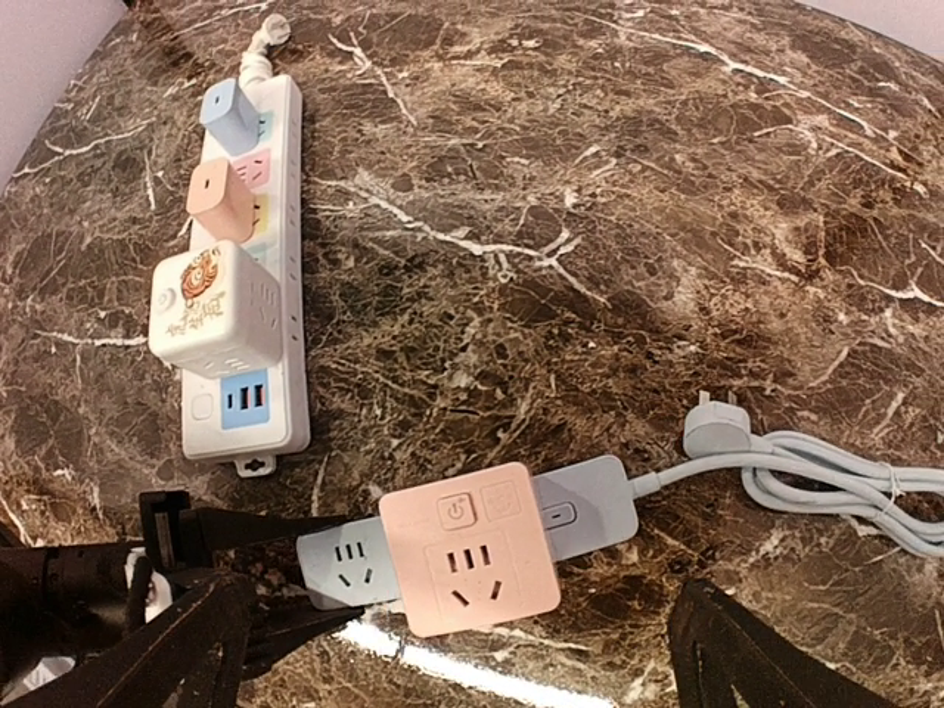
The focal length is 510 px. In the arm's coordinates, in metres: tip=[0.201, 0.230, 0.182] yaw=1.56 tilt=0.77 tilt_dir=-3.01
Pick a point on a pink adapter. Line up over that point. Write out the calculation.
Pink adapter: at (223, 199)
Going straight down, the gripper lands at: (494, 568)
Error right in the image ≈ -0.157 m
Error up in the image ≈ 0.193 m
Image right, in the arm's axes = (cos(yaw), sin(yaw)) = (cos(1.56), sin(1.56)) = (0.011, 1.000)
Image up, in the arm's axes = (-sin(yaw), cos(yaw)) = (-1.000, 0.011)
Move = error right * image right + error up * image up = -0.157 * (0.011, 1.000) + 0.193 * (-1.000, 0.011) = (-0.195, -0.155) m
Target = tip + move = (0.201, 0.230) + (-0.195, -0.155) = (0.006, 0.075) m
Length of the move = sqrt((-0.195)^2 + (-0.155)^2) = 0.249 m
Lined up already (within 0.02 m)? 0.249 >= 0.02, so no
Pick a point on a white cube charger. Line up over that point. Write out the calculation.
White cube charger: at (208, 309)
Going straight down, the gripper lands at: (494, 568)
Error right in the image ≈ -0.136 m
Error up in the image ≈ 0.113 m
Image right, in the arm's axes = (cos(yaw), sin(yaw)) = (cos(1.56), sin(1.56)) = (0.011, 1.000)
Image up, in the arm's axes = (-sin(yaw), cos(yaw)) = (-1.000, 0.011)
Move = error right * image right + error up * image up = -0.136 * (0.011, 1.000) + 0.113 * (-1.000, 0.011) = (-0.114, -0.135) m
Target = tip + move = (0.201, 0.230) + (-0.114, -0.135) = (0.087, 0.095) m
Length of the move = sqrt((-0.114)^2 + (-0.135)^2) = 0.177 m
Lined up already (within 0.02 m)? 0.177 >= 0.02, so no
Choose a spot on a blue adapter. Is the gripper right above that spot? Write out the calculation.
Blue adapter: at (229, 108)
Going straight down, the gripper lands at: (494, 568)
Error right in the image ≈ -0.174 m
Error up in the image ≈ 0.273 m
Image right, in the arm's axes = (cos(yaw), sin(yaw)) = (cos(1.56), sin(1.56)) = (0.011, 1.000)
Image up, in the arm's axes = (-sin(yaw), cos(yaw)) = (-1.000, 0.011)
Move = error right * image right + error up * image up = -0.174 * (0.011, 1.000) + 0.273 * (-1.000, 0.011) = (-0.275, -0.171) m
Target = tip + move = (0.201, 0.230) + (-0.275, -0.171) = (-0.074, 0.059) m
Length of the move = sqrt((-0.275)^2 + (-0.171)^2) = 0.324 m
Lined up (within 0.02 m)? 0.324 >= 0.02, so no
